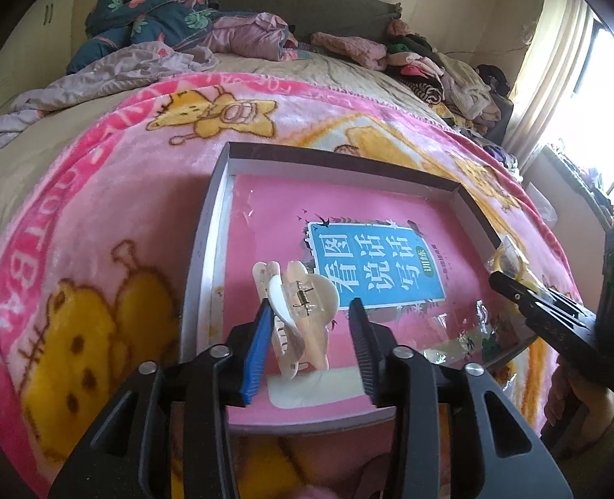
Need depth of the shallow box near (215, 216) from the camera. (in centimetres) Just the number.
18.1
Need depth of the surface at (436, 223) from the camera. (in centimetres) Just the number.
26.7
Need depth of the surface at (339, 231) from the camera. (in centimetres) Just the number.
21.6
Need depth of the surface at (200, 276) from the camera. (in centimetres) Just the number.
13.6
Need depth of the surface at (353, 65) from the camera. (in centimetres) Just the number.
109.9
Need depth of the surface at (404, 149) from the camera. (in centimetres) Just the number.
39.5
